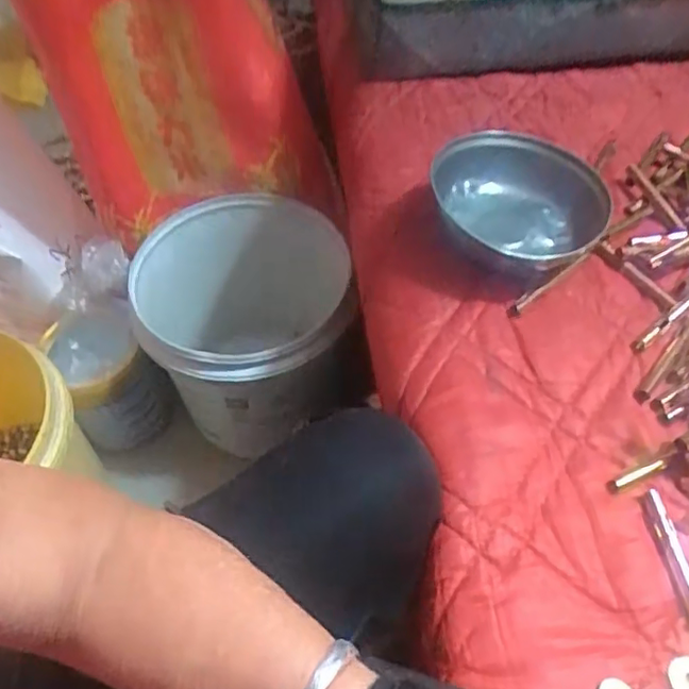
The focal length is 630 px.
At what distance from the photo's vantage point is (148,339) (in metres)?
0.741

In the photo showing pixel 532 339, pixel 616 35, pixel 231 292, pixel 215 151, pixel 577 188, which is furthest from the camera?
pixel 231 292

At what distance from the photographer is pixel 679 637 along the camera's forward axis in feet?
1.137

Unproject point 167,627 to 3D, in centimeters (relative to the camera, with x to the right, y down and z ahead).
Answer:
(-7.6, 12.2, 27.2)

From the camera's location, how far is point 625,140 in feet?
1.942

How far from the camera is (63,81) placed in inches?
36.13

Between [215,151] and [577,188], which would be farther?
[215,151]

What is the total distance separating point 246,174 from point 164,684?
2.348 feet

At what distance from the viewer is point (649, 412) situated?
16.75 inches

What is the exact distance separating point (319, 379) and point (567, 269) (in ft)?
1.041

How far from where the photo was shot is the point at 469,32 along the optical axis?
1.940ft

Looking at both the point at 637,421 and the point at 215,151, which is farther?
the point at 215,151

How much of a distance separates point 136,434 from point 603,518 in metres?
0.662

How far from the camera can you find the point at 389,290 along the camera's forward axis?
0.512 metres

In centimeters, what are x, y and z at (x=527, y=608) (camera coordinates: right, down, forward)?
(10.2, 14.7, 35.0)

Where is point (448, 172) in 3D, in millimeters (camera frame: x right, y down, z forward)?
(82, -136, 500)

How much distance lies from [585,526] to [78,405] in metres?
0.706

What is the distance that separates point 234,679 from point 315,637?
38 mm

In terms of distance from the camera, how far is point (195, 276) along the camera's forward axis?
1001 mm

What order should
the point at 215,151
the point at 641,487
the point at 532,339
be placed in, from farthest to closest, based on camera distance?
the point at 215,151 → the point at 532,339 → the point at 641,487

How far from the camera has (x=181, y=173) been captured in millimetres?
889

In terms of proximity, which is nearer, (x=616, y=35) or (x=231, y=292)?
(x=616, y=35)

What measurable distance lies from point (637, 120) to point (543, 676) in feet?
1.675
